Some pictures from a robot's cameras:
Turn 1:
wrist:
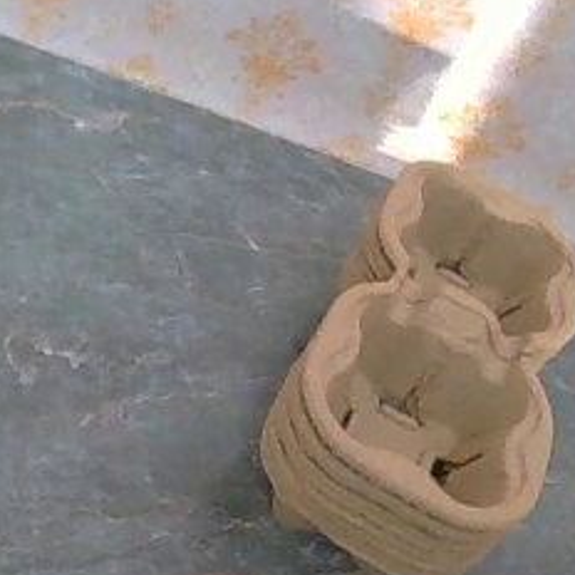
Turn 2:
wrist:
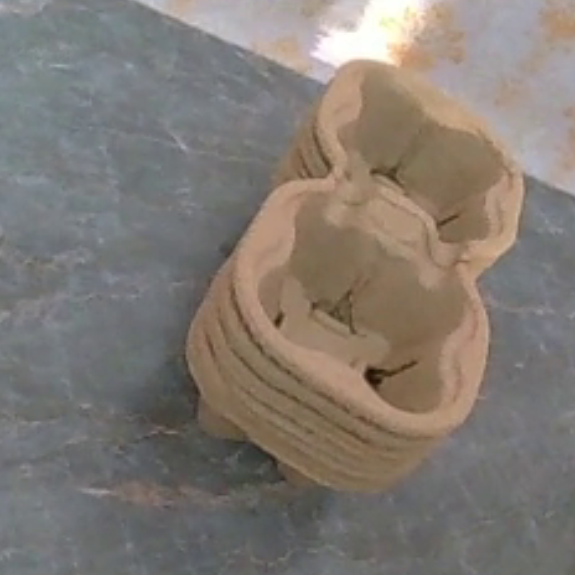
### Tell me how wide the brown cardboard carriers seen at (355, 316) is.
10.7 cm

